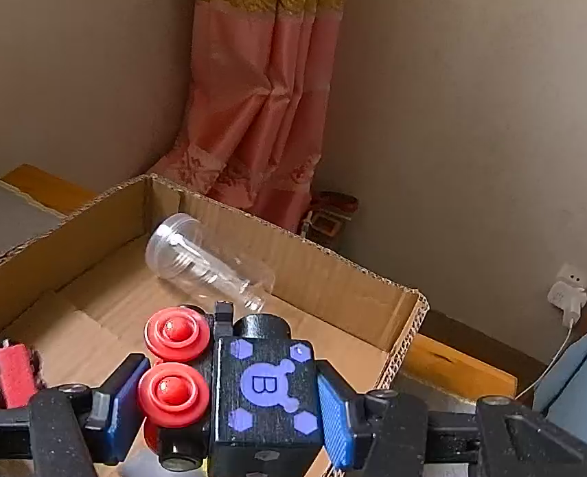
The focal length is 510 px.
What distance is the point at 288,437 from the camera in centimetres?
11.2

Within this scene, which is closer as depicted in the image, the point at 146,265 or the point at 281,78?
the point at 146,265

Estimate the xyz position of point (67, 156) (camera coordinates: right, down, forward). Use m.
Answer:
(-0.322, -0.120, 0.680)

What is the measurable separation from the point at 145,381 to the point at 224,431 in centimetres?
2.2

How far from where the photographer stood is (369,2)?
0.94 metres

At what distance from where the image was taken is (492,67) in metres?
0.91

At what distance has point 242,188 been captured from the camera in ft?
2.81

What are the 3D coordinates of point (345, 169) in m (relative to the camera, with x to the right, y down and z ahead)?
(0.118, -0.154, 1.142)

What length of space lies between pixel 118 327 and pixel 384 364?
201 millimetres

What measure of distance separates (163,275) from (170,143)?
0.62m

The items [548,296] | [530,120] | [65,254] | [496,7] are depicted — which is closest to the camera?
[65,254]

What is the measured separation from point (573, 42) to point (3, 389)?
3.331 feet

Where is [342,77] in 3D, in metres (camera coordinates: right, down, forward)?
(0.109, -0.338, 1.040)

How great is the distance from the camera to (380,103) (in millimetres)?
1039

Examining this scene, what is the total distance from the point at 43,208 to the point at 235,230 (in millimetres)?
205

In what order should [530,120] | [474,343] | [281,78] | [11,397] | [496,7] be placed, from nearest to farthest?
1. [11,397]
2. [281,78]
3. [496,7]
4. [530,120]
5. [474,343]

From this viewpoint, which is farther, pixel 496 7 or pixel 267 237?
pixel 496 7

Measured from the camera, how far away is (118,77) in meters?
0.71

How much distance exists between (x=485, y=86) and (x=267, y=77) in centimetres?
45.3

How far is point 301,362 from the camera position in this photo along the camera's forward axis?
0.412 ft

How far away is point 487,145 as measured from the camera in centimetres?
98.9

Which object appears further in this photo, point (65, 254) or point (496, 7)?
point (496, 7)

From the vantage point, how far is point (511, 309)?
44.55 inches
